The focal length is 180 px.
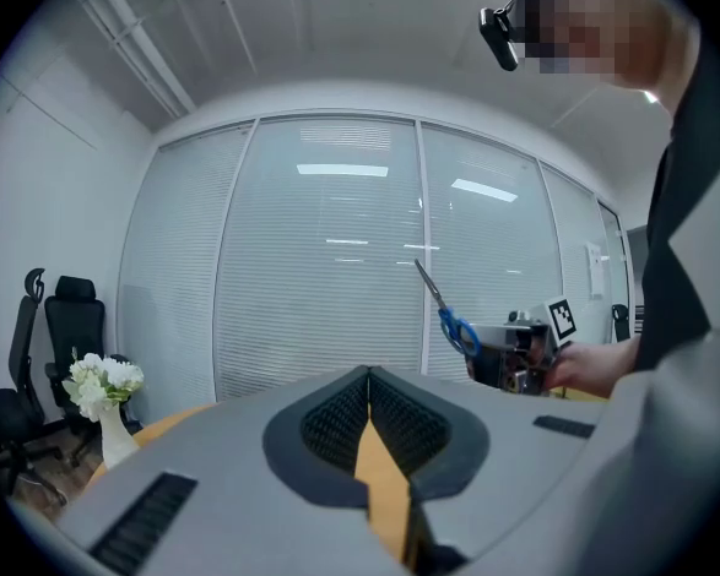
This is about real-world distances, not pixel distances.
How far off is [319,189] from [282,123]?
2.138 ft

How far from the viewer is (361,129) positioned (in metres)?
0.935

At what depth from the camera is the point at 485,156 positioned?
96.0 cm

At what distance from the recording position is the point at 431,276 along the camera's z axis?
34.64 inches

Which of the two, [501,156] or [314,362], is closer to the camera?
[314,362]

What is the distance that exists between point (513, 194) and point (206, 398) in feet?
7.498

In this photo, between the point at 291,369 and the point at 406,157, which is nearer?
the point at 291,369

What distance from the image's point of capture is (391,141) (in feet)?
3.062

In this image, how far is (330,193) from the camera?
0.896m

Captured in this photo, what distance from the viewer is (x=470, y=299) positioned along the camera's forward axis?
881 mm

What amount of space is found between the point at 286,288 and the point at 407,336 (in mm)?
626

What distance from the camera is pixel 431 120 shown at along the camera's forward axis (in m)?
0.943

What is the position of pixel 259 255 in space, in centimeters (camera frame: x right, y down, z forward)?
(-51.0, -16.1, 86.3)

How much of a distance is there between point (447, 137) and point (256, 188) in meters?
1.256

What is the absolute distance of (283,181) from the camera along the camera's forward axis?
893mm

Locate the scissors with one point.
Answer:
(449, 316)

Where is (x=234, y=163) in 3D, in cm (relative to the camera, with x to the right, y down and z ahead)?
(-78.8, -77.1, 88.9)
